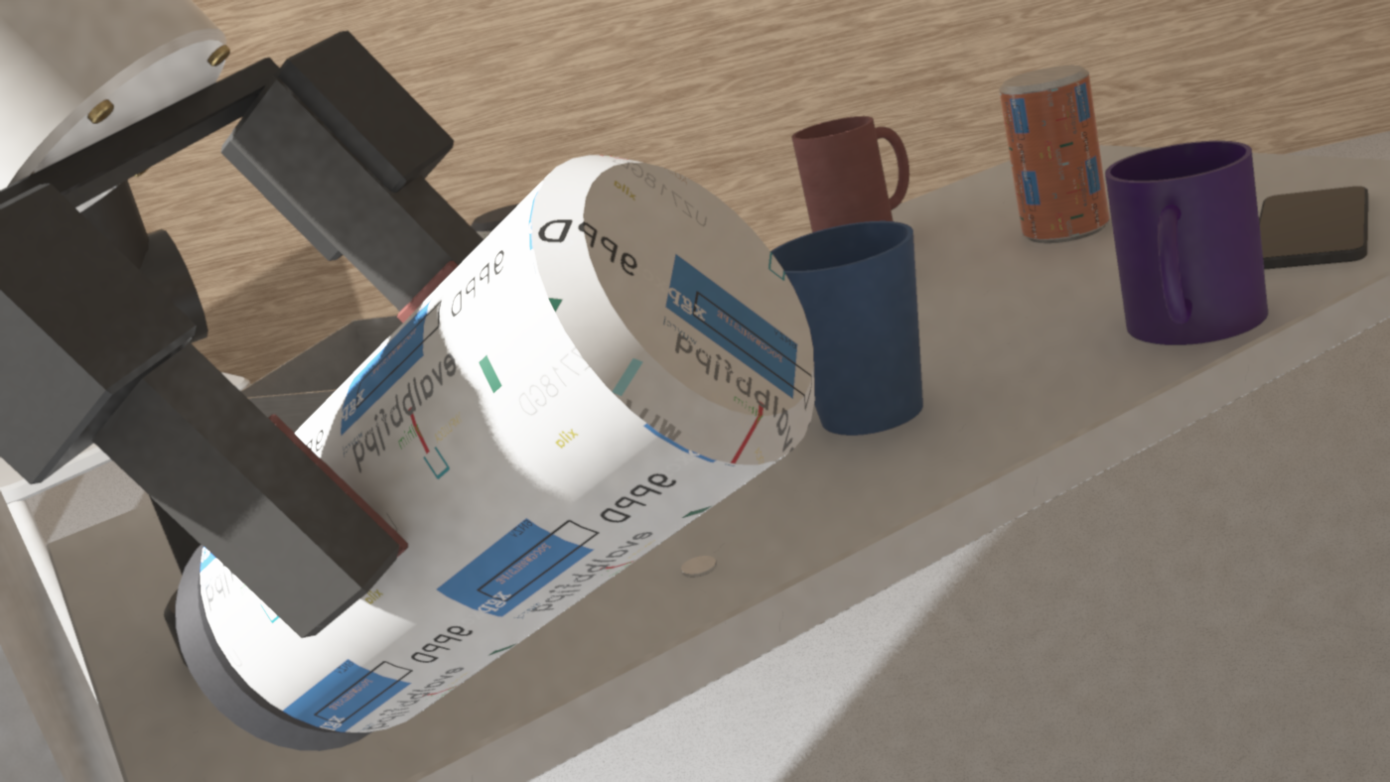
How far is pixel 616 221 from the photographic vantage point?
0.232 m

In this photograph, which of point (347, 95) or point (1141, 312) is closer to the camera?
point (347, 95)

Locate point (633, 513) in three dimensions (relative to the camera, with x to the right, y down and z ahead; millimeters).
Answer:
(-10, 21, 237)

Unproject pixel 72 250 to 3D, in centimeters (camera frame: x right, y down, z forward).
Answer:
(-10.2, -2.3, 22.8)

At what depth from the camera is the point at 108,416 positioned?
9.26 inches

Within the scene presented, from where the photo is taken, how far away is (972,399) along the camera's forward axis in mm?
815

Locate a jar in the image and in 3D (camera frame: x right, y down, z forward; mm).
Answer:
(524,446), at (-28, 9, 229)

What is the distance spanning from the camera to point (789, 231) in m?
3.853

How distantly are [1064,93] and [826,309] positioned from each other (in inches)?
13.92

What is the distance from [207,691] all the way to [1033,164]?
85.1 cm

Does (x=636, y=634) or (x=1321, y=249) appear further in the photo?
(x=1321, y=249)

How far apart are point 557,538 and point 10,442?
93mm

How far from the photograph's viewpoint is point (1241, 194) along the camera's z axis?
78.6 centimetres

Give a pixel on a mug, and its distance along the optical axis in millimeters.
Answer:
[848, 172], 1115 millimeters

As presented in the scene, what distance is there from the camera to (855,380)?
788 mm

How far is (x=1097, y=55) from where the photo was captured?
11.996ft

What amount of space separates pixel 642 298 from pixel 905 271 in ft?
1.858

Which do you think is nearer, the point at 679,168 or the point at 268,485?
the point at 268,485

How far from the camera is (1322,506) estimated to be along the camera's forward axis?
79.65 inches
